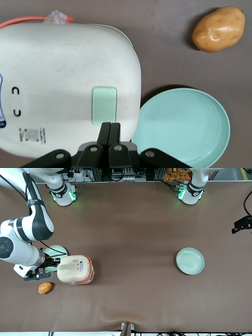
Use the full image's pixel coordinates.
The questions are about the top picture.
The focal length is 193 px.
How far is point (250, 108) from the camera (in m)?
0.39
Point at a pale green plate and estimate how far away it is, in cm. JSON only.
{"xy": [182, 127], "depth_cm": 40.2}
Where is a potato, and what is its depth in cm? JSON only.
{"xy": [219, 29], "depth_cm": 31.0}
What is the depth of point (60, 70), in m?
0.19
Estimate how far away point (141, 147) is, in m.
0.41
